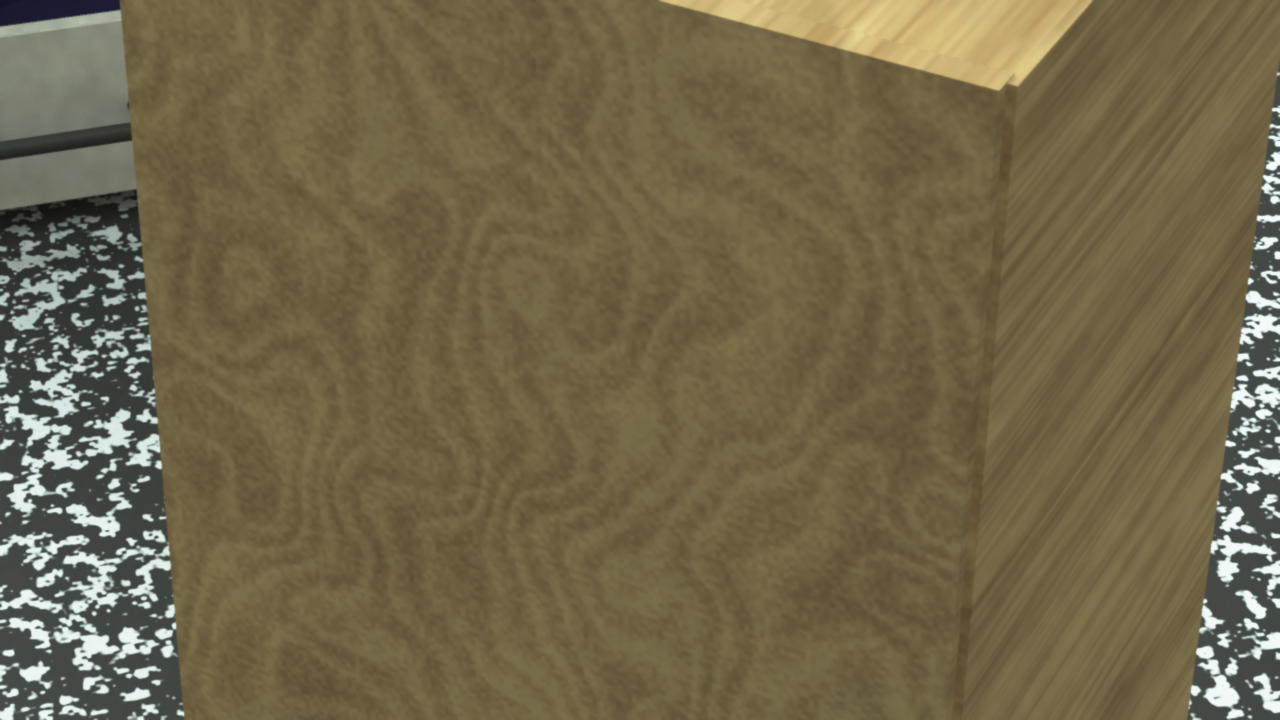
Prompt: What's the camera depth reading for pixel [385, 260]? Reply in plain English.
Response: Its depth is about 1.112 m.

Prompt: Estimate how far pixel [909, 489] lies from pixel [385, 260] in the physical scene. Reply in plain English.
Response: Looks like 0.197 m.

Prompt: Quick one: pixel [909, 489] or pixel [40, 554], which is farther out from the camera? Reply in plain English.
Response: Looks like pixel [40, 554].

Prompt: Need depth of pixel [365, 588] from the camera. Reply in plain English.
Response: About 1.202 m from the camera.

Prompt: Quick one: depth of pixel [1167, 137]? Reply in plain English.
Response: 1.129 m from the camera.

